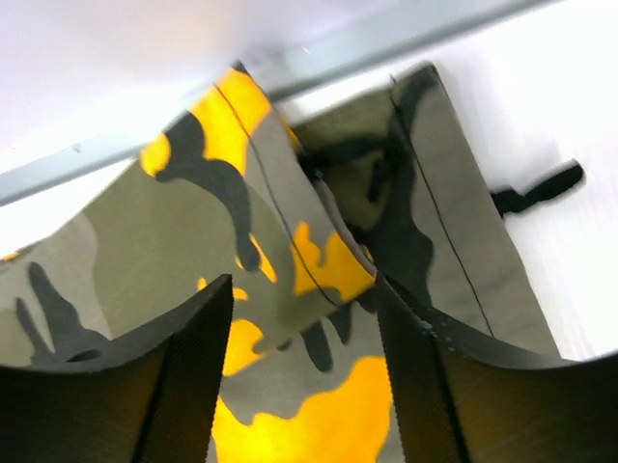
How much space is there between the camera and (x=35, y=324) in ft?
0.886

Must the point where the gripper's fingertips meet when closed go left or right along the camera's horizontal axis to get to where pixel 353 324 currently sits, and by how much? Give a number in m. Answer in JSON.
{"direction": "right", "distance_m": 0.025}

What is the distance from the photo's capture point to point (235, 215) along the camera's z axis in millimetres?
213

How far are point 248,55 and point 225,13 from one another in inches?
1.44

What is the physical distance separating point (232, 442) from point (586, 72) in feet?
0.829

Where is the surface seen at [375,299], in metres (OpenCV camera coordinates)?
(0.033, 0.033, 0.185)

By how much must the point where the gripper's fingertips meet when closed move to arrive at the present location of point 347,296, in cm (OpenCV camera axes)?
(1.9, 0.7, 1.6)

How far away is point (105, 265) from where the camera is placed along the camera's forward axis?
24.8 centimetres

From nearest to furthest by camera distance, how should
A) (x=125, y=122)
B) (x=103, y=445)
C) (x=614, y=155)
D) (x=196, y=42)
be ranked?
(x=103, y=445) < (x=614, y=155) < (x=196, y=42) < (x=125, y=122)

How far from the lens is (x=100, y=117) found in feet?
0.849

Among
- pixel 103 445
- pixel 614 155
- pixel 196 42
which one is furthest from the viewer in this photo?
pixel 196 42

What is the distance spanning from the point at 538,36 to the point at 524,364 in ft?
0.532

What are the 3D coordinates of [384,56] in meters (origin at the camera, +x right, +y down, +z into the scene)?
(0.042, -0.096, 0.204)

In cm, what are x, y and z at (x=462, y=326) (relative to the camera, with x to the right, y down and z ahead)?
(3.9, 2.4, 9.4)

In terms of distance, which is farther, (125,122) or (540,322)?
(125,122)

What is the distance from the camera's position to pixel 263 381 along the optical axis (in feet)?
0.675

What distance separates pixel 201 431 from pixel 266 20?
0.192m

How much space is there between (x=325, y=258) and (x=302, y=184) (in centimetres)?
3.7

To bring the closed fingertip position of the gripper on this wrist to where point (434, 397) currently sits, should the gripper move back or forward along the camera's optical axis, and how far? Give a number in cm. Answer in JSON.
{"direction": "back", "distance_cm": 6.5}

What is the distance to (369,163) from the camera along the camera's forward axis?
0.598ft

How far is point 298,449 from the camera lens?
0.646ft

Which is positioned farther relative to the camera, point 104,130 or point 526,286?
point 104,130

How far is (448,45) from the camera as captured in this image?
179 millimetres

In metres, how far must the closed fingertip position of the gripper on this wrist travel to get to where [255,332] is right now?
0.049

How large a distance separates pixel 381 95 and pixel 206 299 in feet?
0.412

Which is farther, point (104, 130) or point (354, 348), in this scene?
point (104, 130)

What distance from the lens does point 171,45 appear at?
0.202 metres
